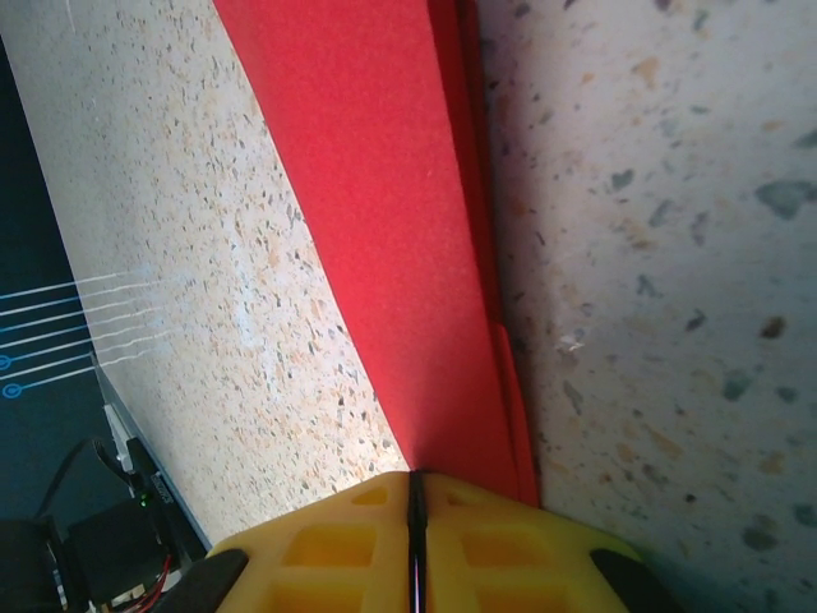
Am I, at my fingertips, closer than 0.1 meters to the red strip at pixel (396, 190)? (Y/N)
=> Y
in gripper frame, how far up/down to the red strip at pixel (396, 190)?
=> up by 0.055 meters
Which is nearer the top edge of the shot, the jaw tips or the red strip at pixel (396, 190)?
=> the red strip at pixel (396, 190)
